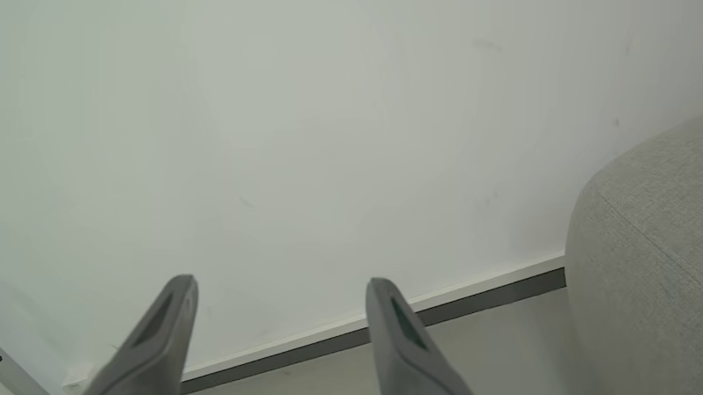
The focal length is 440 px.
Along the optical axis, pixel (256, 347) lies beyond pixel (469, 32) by 24.1 cm.
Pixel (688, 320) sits 29.5 cm from the camera.
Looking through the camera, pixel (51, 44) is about 63.0 cm away.
